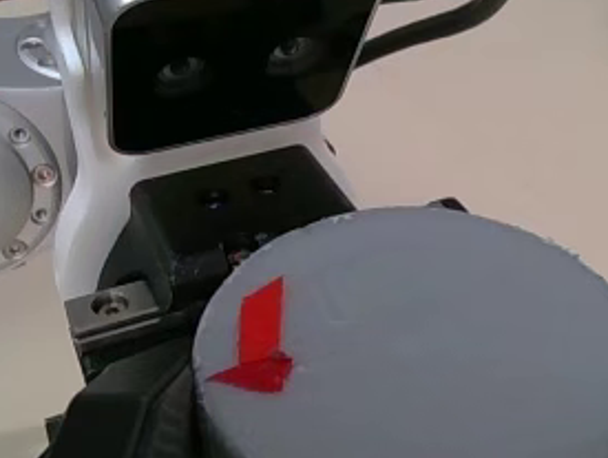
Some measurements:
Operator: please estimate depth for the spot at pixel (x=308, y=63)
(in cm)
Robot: Its depth is about 13.8 centimeters.
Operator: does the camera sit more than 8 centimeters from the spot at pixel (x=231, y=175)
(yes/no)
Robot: yes
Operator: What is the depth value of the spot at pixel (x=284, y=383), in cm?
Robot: I'd say 8.7 centimeters.
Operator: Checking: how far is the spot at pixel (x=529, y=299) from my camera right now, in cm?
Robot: Approximately 9.7 centimeters.
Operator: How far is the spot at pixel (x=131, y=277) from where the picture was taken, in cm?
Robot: It's 15.3 centimeters away.
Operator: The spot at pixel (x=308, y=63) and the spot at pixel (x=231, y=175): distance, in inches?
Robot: They're about 1.1 inches apart.
